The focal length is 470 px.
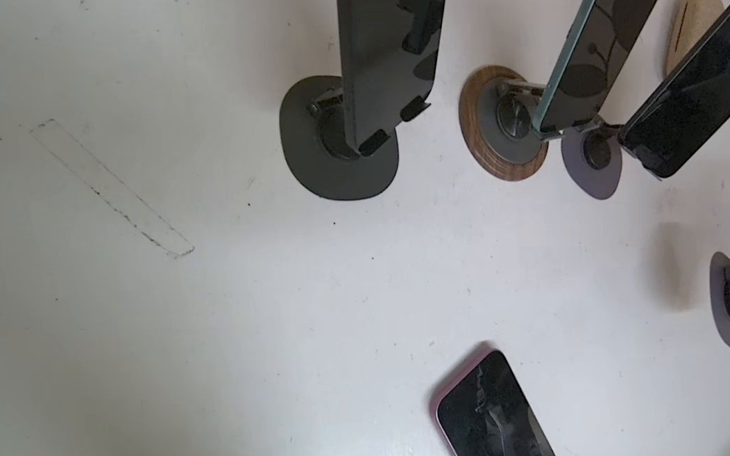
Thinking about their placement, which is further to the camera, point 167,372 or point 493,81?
point 493,81

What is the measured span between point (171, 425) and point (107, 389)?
34 millimetres

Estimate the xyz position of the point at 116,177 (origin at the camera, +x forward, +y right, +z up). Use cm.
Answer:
(27.4, -12.7, 2.5)

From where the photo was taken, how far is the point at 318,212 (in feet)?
1.013

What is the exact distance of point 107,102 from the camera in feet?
0.914

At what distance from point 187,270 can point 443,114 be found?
206 millimetres

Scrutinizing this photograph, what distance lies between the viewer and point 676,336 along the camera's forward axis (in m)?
0.416

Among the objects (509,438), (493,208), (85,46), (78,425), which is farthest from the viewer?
(493,208)

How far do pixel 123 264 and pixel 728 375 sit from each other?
1.837 ft

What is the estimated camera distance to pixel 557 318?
0.365m

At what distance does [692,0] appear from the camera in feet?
1.588

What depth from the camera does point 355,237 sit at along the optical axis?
31.5 cm

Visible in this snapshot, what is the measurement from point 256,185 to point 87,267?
0.092 meters

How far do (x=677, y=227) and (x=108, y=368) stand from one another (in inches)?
19.70

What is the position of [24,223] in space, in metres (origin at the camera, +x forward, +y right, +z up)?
(0.257, -0.159, 0.001)

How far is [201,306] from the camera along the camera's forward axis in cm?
27.6

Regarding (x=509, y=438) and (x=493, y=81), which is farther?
(x=493, y=81)

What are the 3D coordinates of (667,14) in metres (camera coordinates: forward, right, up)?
(0.502, 0.361, 0.239)

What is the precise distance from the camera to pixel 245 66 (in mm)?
309

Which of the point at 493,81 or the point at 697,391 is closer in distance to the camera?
the point at 493,81

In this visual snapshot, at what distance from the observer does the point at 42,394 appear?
246 mm

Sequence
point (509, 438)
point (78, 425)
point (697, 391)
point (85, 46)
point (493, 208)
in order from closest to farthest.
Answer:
point (78, 425), point (85, 46), point (509, 438), point (493, 208), point (697, 391)

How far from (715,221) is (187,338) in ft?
1.776
